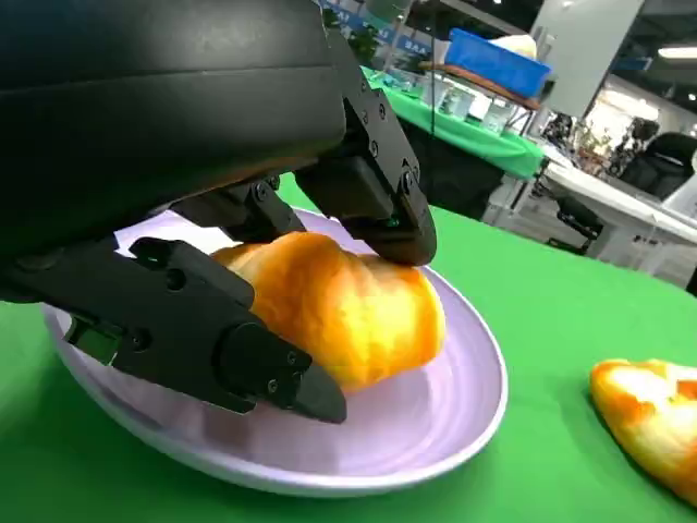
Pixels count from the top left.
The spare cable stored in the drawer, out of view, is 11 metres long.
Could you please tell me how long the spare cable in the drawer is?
The spare cable is 11 metres long.
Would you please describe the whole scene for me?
A black robotic gripper is holding a golden-brown piece of bread over a light purple plate on a green-covered table. Another piece of bread lies on the table to the right. In the background there is an indoor workspace with another green-covered table, a blue bin and some clear containers.
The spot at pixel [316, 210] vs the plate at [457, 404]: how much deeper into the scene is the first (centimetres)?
17.5 centimetres.
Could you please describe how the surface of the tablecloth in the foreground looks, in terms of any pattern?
Plain green, no pattern
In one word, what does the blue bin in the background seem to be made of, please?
Plastic
